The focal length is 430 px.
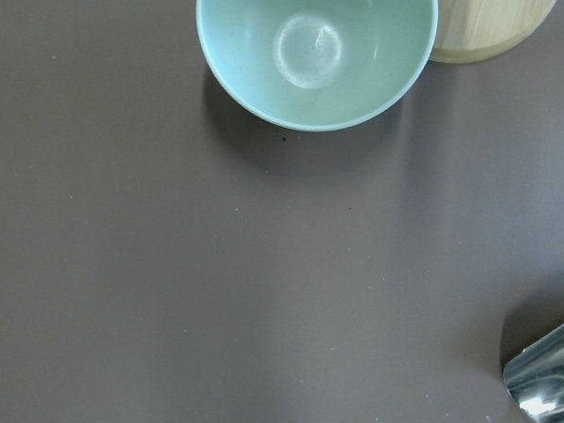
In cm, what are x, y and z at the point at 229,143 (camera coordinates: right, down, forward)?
(-3.6, -4.7, 30.2)

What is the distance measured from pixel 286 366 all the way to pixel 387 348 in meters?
0.071

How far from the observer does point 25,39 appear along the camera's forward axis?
0.306m

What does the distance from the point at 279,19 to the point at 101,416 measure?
298mm

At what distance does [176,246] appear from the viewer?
302 millimetres

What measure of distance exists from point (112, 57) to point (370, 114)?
18.6 cm

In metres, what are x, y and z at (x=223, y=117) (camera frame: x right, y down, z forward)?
(-0.041, -0.065, 0.302)

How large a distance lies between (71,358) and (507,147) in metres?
0.334

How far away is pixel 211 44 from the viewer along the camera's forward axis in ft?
0.818

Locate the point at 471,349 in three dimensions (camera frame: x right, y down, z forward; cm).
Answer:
(13.0, 9.5, 29.6)

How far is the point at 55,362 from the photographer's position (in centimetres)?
30.3

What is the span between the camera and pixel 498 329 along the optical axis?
29.5 cm

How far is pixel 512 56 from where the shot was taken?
297 mm

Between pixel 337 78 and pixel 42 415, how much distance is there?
1.012 ft

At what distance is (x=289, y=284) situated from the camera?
30.0cm

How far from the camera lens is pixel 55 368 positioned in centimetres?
30.3

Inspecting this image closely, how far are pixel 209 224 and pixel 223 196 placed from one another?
2.1 cm

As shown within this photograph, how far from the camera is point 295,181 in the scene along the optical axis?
0.985 ft
